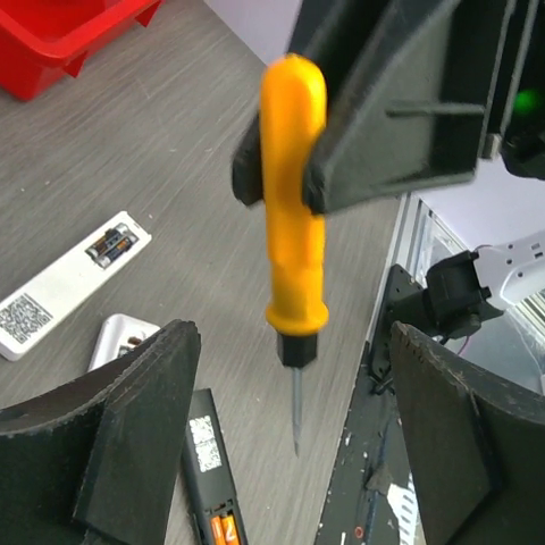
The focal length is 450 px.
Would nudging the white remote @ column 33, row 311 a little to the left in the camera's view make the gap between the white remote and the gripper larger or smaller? Larger.
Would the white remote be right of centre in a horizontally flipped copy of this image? Yes.
